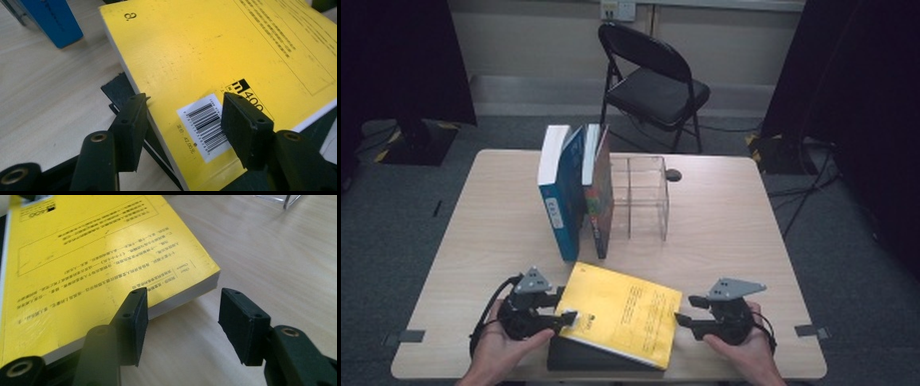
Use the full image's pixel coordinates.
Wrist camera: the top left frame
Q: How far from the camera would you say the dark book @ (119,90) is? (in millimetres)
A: Approximately 123 mm
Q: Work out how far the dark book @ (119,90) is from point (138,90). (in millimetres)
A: Approximately 27 mm
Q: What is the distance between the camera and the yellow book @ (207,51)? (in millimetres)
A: Approximately 126 mm
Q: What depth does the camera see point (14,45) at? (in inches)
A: Approximately 6 in
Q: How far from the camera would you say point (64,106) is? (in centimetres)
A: Approximately 15 cm
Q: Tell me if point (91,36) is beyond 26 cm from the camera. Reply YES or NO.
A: NO
